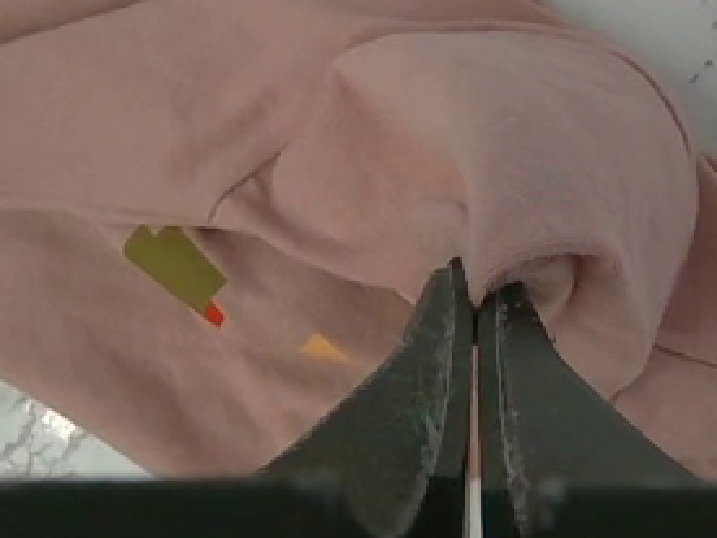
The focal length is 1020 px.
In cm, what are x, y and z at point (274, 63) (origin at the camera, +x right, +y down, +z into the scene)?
(-2.3, -5.7, 28.4)

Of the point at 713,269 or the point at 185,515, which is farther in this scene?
the point at 713,269

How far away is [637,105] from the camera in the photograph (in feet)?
0.75

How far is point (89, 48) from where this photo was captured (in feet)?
0.99

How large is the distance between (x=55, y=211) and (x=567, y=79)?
0.19 m

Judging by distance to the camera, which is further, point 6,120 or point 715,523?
point 6,120

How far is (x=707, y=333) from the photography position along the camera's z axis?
0.25 m

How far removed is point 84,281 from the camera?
1.134 ft

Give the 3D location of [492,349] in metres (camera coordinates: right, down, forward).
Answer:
(0.015, 0.009, 0.114)

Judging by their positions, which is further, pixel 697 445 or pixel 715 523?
pixel 697 445

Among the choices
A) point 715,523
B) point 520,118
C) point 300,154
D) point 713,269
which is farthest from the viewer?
point 300,154

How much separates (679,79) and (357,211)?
0.11 meters

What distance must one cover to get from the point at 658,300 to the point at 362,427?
11.6 centimetres

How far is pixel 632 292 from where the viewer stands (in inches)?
6.74

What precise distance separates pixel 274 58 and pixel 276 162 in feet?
0.10

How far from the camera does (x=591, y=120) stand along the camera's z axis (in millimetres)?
192

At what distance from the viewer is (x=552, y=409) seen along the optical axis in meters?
0.10

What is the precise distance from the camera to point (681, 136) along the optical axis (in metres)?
0.25

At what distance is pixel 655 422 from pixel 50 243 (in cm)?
20.3

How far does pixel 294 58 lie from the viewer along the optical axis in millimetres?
281

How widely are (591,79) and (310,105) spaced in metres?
0.09

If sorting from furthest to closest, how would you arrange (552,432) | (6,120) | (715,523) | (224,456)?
(224,456)
(6,120)
(552,432)
(715,523)

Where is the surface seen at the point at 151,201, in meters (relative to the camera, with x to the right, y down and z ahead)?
(-0.058, -0.020, 0.296)
